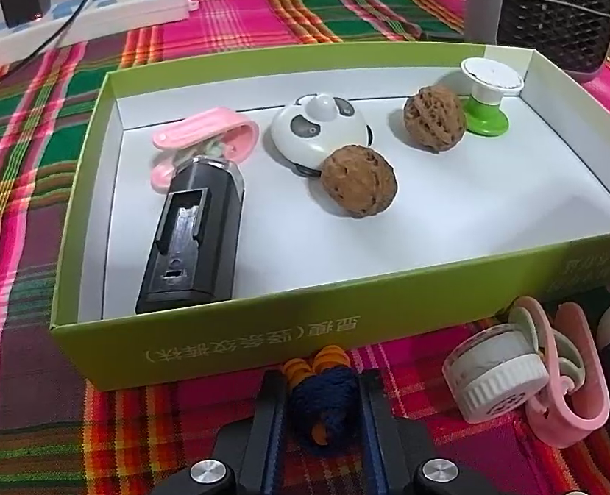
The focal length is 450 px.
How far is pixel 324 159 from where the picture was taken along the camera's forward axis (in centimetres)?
18.4

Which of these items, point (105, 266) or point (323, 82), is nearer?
point (105, 266)

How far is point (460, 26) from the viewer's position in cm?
34.8

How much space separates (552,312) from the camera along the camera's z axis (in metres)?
0.143

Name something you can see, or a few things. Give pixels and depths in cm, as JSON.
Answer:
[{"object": "black case", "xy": [193, 240], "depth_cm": 13.6}, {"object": "green box", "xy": [248, 335], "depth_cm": 11.5}, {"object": "white power strip", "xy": [84, 24], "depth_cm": 31.5}, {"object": "round white panda toy", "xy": [318, 129], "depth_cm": 18.5}]

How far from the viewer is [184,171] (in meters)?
0.159

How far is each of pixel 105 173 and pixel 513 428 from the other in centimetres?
17.5

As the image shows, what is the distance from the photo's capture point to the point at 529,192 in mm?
189

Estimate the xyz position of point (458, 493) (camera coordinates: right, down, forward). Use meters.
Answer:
(0.027, 0.043, 0.067)

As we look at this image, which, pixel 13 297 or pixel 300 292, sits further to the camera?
pixel 13 297

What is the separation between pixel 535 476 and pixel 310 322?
8.1cm

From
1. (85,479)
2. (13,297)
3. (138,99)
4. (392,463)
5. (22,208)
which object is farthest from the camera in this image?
(138,99)

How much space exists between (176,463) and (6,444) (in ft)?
0.193

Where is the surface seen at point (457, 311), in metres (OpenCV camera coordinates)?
(0.047, 0.019, 0.132)

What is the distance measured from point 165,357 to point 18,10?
0.370 metres

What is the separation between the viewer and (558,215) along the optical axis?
0.590 ft

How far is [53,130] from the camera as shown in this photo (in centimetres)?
22.3

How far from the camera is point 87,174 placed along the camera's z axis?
0.148 m
